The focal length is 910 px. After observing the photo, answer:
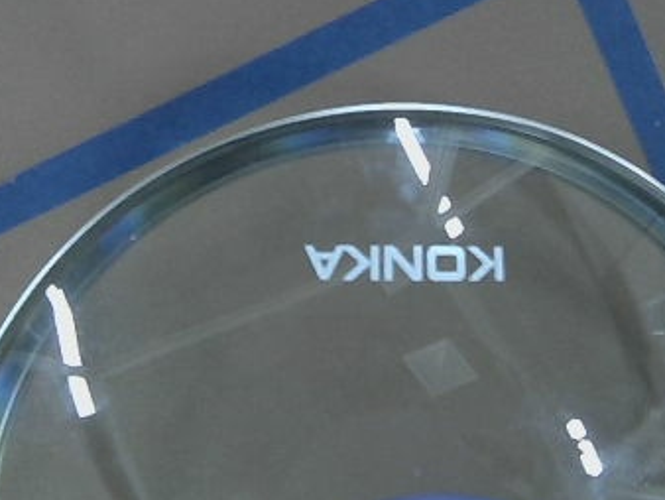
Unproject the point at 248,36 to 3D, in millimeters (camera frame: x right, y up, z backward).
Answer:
(-18, 46, -195)

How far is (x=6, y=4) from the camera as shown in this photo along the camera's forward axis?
192 mm

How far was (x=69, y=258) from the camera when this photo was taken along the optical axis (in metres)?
0.199

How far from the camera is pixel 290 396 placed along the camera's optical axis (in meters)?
0.203

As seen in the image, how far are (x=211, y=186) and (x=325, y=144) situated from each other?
0.085 ft

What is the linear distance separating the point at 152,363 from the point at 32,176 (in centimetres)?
4.8

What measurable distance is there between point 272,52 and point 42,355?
3.24 inches

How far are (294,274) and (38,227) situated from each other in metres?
0.057

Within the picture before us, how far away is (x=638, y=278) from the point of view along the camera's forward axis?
7.82 inches

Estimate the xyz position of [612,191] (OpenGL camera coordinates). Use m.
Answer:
(0.061, 0.013, -0.195)

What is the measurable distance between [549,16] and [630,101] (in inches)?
1.04

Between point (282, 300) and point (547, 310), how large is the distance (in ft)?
0.190

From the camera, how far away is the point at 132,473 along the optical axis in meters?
0.207

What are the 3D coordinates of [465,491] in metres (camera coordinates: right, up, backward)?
(0.030, -0.054, -0.208)

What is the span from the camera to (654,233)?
0.197m

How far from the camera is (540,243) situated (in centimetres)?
19.7

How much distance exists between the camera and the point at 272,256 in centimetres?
19.7

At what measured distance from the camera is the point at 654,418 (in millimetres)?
204
